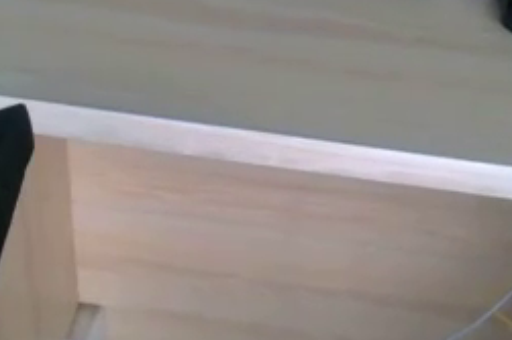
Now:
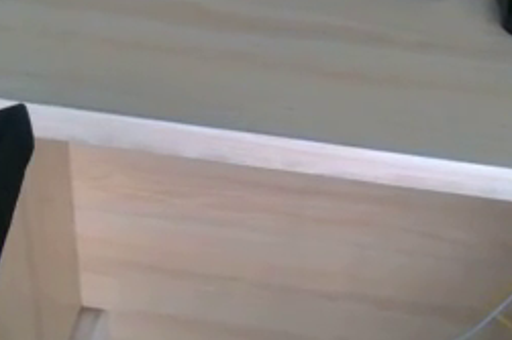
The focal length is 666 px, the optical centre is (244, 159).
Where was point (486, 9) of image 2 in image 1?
[485, 5]
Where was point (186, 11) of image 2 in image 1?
[184, 7]
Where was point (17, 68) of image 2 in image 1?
[13, 64]
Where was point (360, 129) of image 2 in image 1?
[358, 126]
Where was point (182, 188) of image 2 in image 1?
[180, 184]
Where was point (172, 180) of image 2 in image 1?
[170, 176]
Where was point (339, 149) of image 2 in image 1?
[338, 147]
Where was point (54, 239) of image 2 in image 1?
[51, 235]
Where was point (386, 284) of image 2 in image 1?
[384, 280]
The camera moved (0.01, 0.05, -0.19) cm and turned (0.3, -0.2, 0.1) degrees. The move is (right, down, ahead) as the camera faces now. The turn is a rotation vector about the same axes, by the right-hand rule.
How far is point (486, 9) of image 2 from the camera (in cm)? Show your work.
Match in image 1: (485, 5)
Lens distortion: small
Corrected for the turn = (485, 5) rotated by (-0.3, 0.2, -0.1) degrees = (487, 8)
Parallax in x = 487 − 486 = 1 px, too small to triangulate
Estimated depth ≈ 41.1 cm
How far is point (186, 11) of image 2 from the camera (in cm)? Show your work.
Match in image 1: (184, 7)
Lens distortion: small
Corrected for the turn = (184, 7) rotated by (-0.3, 0.2, -0.1) degrees = (186, 11)
Parallax in x = 186 − 186 = 0 px, too small to triangulate
Estimated depth ≈ 37.1 cm
